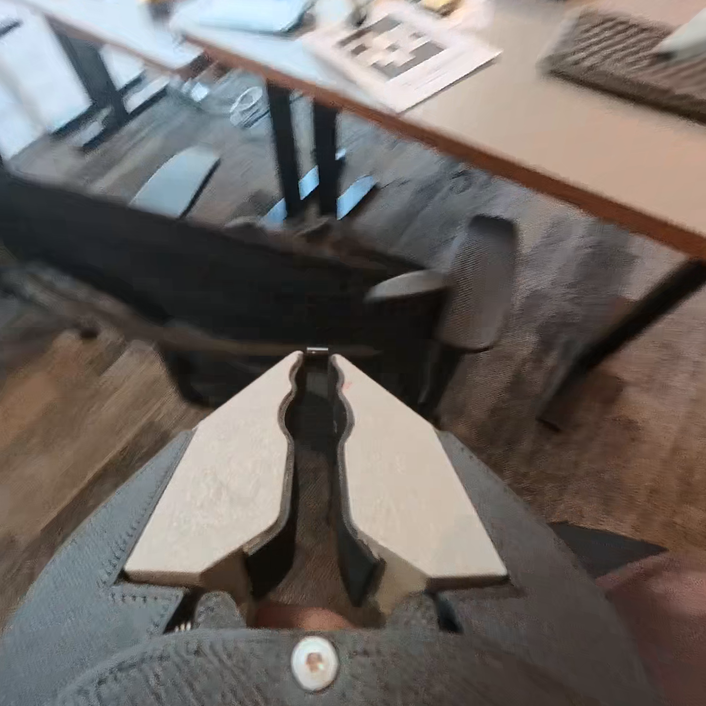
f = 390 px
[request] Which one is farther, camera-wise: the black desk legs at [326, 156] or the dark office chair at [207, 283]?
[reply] the black desk legs
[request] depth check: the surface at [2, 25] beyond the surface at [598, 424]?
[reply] yes
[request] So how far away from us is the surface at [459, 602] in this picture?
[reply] 5.8 centimetres
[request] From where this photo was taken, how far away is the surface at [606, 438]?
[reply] 120.4 centimetres
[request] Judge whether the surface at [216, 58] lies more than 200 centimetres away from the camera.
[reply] no
